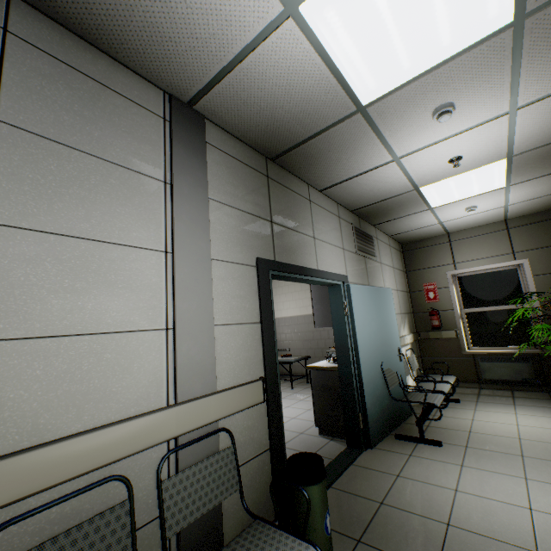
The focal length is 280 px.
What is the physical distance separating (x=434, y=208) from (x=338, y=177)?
7.49 feet

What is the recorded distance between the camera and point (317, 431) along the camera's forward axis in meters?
4.07

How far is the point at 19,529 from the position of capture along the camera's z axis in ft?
3.51

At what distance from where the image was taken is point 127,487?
1.32m

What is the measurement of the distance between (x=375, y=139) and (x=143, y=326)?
2627mm

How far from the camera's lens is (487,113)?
8.10 feet

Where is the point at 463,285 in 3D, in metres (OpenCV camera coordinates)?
(4.13, 0.22, 6.04)

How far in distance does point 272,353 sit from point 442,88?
8.24 ft

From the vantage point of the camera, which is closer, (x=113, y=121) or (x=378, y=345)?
(x=113, y=121)

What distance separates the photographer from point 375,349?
12.7 feet

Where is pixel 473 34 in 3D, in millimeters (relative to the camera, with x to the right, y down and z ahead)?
(1253, -1531, 1747)

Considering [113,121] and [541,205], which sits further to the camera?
[541,205]

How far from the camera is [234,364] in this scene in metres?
2.04

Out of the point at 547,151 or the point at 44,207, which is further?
the point at 547,151

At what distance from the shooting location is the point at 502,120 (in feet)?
8.45

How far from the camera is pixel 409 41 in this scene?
176cm

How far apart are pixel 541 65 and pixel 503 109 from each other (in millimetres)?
426

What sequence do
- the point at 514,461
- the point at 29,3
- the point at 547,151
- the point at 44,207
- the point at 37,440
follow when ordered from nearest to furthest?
the point at 37,440 < the point at 44,207 < the point at 29,3 < the point at 514,461 < the point at 547,151

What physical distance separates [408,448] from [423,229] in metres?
4.14

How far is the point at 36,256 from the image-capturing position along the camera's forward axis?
49.5 inches

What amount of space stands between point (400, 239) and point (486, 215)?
162 cm

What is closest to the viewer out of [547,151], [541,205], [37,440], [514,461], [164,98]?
[37,440]

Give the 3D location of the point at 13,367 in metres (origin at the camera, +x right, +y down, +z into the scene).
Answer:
(-1.08, 0.38, 1.14)
